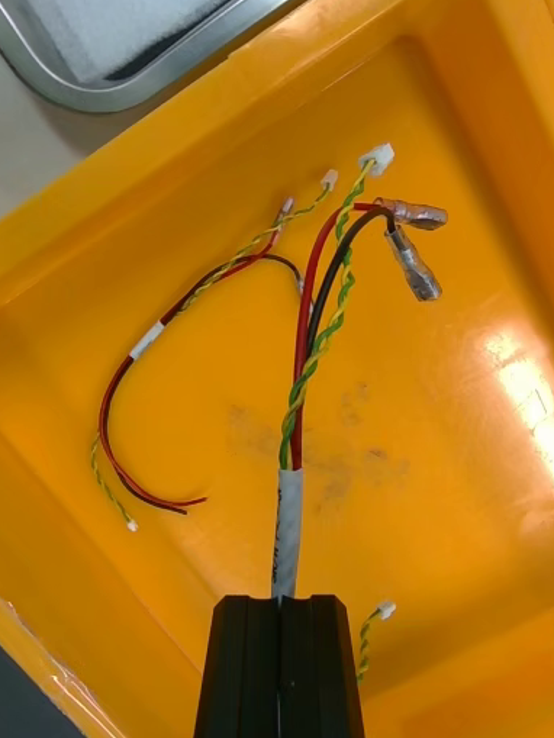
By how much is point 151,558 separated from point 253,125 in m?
0.226

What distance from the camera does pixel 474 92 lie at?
21.4cm

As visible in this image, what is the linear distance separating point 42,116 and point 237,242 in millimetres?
100

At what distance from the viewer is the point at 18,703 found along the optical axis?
1.151 ft

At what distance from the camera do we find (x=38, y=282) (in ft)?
0.861

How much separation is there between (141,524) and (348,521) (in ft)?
0.357

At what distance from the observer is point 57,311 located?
0.267 meters

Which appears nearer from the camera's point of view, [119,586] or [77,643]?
[77,643]

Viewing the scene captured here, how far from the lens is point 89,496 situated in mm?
300

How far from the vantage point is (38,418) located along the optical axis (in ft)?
0.935

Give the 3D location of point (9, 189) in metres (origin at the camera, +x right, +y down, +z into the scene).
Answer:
(-0.120, -0.081, 0.253)

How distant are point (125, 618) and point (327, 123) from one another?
10.49 inches

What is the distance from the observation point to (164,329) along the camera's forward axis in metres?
0.269

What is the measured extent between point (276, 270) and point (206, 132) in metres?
0.087

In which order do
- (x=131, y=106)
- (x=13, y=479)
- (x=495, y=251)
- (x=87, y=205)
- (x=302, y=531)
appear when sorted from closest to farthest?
1. (x=87, y=205)
2. (x=131, y=106)
3. (x=495, y=251)
4. (x=13, y=479)
5. (x=302, y=531)

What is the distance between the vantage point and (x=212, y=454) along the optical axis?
0.956 ft

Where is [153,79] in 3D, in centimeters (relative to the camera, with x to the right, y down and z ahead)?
(-4.8, -11.2, 21.4)

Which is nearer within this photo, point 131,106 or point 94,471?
point 131,106

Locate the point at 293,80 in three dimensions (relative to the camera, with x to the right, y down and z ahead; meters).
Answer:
(0.005, -0.093, 0.178)

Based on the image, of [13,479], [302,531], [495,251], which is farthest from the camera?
[302,531]

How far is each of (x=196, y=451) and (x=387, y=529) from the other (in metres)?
0.109

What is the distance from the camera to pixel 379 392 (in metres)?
0.281

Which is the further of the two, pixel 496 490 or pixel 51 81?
pixel 496 490
